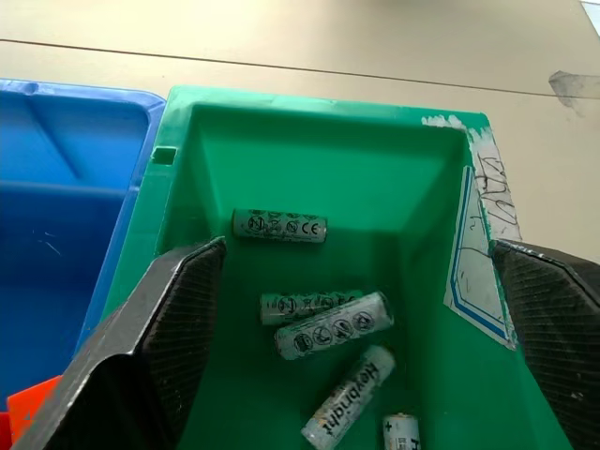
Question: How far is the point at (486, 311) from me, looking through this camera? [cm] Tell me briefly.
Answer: Approximately 12.3 centimetres.

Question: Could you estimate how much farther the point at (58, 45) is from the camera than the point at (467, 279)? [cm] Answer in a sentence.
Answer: Depth difference is 12.4 centimetres.

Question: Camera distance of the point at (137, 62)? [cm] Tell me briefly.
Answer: 26.1 centimetres or so.

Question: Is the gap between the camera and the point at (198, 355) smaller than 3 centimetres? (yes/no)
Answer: no

